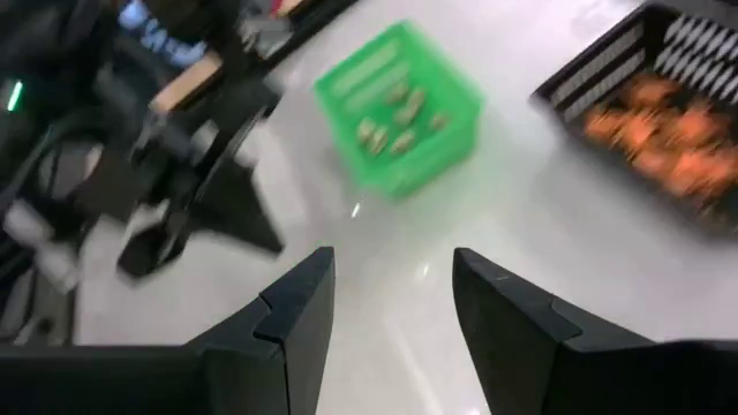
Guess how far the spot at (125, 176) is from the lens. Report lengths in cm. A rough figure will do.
about 23 cm

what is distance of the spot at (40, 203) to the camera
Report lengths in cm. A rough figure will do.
about 54 cm

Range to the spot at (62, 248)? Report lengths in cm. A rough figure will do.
about 54 cm

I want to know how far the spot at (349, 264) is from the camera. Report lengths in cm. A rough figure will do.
about 34 cm

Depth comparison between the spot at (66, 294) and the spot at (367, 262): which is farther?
the spot at (66, 294)

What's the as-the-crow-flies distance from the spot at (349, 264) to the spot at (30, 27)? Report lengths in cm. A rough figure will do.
about 29 cm

